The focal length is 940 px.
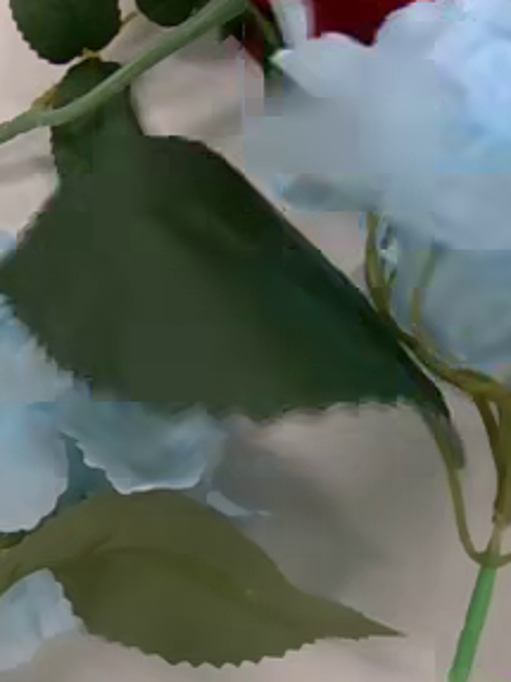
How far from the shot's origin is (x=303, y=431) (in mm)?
269

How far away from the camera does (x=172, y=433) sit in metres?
0.209

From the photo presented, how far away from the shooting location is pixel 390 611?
0.826 ft

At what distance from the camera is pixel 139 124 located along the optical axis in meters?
0.301

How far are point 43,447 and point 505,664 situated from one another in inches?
5.24

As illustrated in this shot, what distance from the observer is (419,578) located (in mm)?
251

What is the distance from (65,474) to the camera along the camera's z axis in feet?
0.706

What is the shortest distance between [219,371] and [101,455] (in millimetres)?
53

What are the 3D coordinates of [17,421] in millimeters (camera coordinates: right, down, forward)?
(-53, 18, 206)

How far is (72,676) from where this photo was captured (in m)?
0.281

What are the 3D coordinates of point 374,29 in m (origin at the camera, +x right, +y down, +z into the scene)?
(0.028, -0.072, 0.231)

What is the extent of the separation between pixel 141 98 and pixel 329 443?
12.4 cm

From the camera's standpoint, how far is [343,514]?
26.1 cm

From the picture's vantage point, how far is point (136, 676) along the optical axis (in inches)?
10.79

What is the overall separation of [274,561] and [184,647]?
0.038 m

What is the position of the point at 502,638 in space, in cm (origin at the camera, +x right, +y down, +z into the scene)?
(6.6, 7.9, 24.1)
